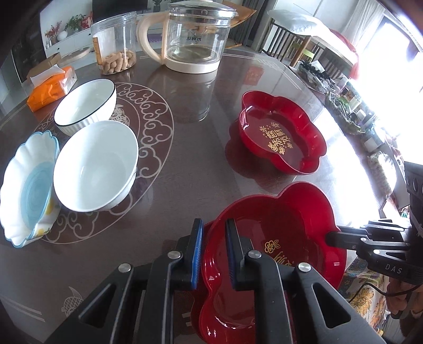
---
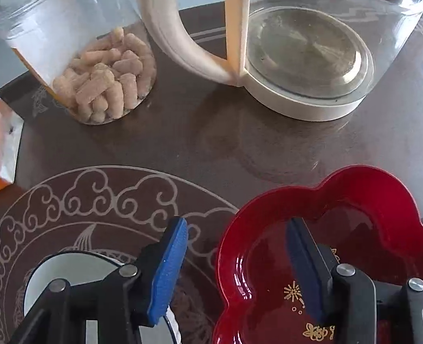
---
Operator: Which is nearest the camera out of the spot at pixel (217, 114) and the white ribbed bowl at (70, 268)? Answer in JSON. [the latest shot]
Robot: {"result": "white ribbed bowl at (70, 268)"}
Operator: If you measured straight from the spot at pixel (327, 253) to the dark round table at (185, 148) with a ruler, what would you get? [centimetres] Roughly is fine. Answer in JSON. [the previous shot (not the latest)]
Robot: {"result_cm": 23}
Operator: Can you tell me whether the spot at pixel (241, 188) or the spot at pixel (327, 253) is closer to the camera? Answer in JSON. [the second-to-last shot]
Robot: {"result": "spot at pixel (327, 253)"}
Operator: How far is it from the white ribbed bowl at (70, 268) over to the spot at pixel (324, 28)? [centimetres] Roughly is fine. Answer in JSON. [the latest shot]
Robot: {"result_cm": 28}
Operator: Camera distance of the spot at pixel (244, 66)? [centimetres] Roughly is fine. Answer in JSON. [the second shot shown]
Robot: {"result_cm": 19}
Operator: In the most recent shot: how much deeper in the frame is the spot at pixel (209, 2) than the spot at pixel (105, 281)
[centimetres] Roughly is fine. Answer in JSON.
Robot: {"result_cm": 21}
